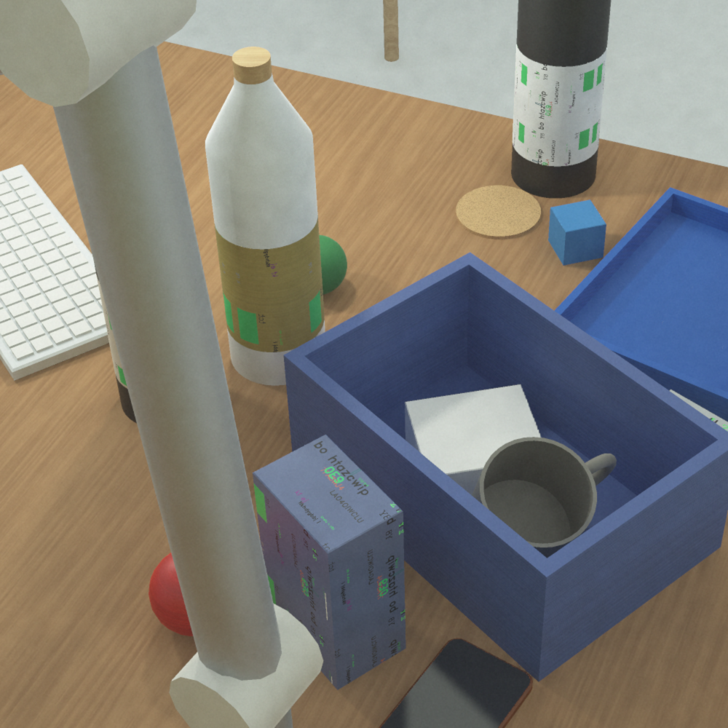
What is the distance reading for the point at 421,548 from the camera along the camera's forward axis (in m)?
1.18

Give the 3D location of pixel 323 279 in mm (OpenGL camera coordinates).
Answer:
(-38, 79, -1427)

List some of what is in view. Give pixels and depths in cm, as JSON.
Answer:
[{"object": "mug", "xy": [542, 490], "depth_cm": 120.8}, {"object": "box", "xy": [334, 556], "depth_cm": 102.9}]

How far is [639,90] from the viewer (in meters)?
2.85

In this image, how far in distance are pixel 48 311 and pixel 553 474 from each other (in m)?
0.52

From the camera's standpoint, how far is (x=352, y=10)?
121.94 inches

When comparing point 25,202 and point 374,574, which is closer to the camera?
point 374,574

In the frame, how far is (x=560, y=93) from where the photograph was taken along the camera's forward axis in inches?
58.27

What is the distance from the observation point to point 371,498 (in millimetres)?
1057

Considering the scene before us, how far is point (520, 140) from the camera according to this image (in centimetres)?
154.2

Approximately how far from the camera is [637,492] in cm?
125.4

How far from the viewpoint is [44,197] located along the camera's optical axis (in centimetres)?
156.9

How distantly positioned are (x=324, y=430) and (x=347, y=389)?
66 mm

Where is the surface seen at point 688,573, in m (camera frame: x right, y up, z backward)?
(0.254, -0.164, -1.198)

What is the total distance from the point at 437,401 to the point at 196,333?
539 millimetres

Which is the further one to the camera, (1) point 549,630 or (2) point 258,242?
(2) point 258,242

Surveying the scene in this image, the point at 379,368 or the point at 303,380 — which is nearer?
the point at 303,380

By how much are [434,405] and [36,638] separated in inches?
14.59
